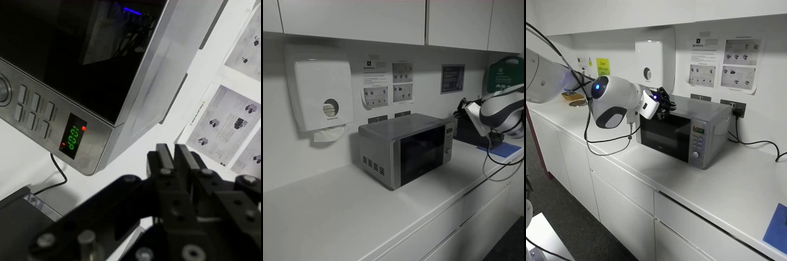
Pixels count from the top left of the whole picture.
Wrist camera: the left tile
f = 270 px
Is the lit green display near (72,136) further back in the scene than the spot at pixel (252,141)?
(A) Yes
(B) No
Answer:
B
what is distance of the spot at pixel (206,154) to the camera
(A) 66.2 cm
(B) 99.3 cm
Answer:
A
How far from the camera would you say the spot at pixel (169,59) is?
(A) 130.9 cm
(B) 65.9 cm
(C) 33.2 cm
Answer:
C
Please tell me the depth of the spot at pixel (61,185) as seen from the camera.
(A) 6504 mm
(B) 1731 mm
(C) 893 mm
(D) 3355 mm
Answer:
C
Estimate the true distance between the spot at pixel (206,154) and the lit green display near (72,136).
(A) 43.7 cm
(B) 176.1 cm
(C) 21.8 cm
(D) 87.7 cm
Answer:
A
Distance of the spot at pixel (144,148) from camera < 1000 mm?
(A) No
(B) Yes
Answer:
B
